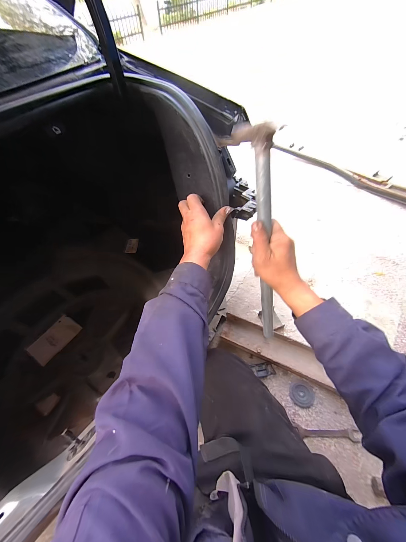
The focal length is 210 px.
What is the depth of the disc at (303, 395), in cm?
80.1
